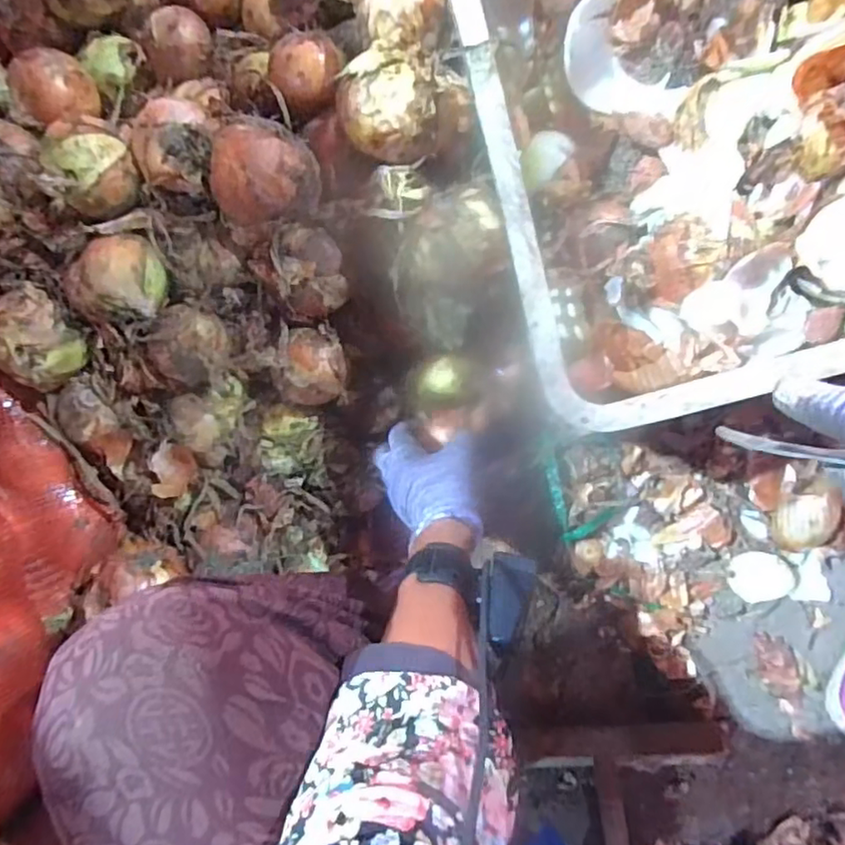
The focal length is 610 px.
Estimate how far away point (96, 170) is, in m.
0.474
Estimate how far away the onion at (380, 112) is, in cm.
48.9
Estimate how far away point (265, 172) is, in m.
0.467
